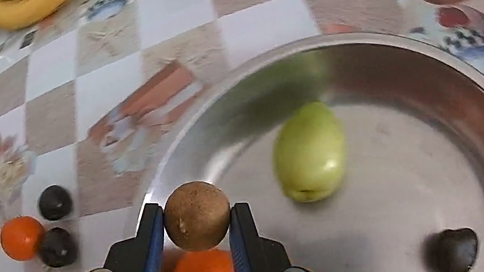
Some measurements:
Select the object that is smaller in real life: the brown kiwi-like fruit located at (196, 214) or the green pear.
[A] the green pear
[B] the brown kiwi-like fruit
B
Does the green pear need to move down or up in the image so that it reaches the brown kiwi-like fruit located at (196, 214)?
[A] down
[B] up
A
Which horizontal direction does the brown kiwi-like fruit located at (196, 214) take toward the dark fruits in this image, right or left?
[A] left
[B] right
A
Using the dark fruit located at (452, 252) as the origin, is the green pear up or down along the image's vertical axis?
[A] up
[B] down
A
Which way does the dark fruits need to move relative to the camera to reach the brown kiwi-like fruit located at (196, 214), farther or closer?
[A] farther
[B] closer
B
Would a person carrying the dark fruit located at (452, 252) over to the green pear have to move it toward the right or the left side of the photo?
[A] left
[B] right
A
